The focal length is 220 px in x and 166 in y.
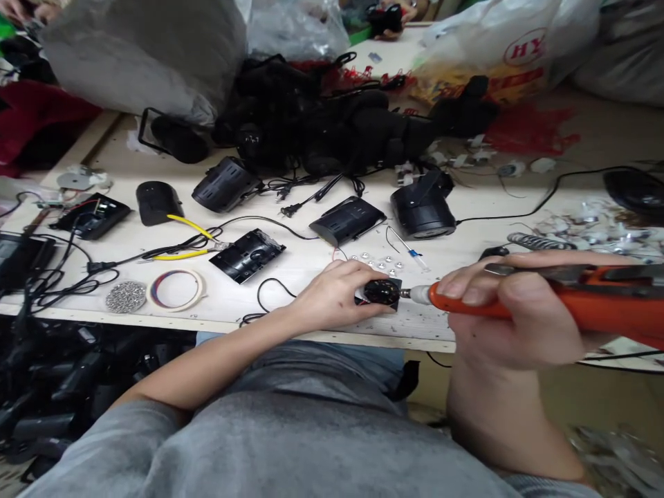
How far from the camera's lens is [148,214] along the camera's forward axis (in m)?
0.321

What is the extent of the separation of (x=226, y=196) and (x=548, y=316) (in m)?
0.378

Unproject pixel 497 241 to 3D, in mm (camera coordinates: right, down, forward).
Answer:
(281, -18, 454)

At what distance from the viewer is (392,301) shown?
0.306 metres

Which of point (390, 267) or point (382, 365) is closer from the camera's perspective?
point (390, 267)

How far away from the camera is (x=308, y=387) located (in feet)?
0.831

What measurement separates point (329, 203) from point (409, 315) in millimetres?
293

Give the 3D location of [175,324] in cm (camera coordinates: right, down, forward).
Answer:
(-24.1, 15.6, 28.8)

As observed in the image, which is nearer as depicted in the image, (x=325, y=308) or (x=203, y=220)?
(x=325, y=308)

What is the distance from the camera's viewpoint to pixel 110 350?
49.5cm

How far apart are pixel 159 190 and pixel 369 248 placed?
0.418 meters

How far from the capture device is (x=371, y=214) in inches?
15.78

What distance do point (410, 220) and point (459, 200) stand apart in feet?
0.556

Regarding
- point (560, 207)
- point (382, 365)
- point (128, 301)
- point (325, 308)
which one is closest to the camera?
point (325, 308)

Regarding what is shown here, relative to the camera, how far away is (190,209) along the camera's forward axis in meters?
0.383

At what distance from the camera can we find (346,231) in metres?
0.373

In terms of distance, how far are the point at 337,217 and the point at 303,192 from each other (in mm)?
126

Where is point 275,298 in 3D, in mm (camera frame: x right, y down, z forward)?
(-93, 108, 340)

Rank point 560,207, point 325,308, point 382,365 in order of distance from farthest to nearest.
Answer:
point 560,207, point 382,365, point 325,308

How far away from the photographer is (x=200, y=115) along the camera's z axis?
39.4 centimetres

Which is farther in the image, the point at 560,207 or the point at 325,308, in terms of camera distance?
the point at 560,207

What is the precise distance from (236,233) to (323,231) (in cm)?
16.0

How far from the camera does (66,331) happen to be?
0.526 metres
